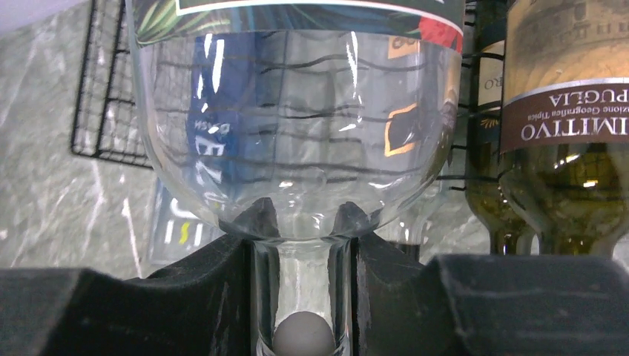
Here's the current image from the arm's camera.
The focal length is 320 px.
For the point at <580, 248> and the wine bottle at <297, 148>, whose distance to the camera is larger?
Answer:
the point at <580, 248>
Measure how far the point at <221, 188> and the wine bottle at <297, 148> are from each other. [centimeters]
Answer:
2.3 centimeters
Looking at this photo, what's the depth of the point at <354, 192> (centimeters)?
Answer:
8.0 centimeters
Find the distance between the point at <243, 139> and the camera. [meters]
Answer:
0.075 meters
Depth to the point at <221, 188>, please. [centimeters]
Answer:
8.1 centimeters
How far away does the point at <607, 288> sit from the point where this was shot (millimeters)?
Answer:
32 millimeters
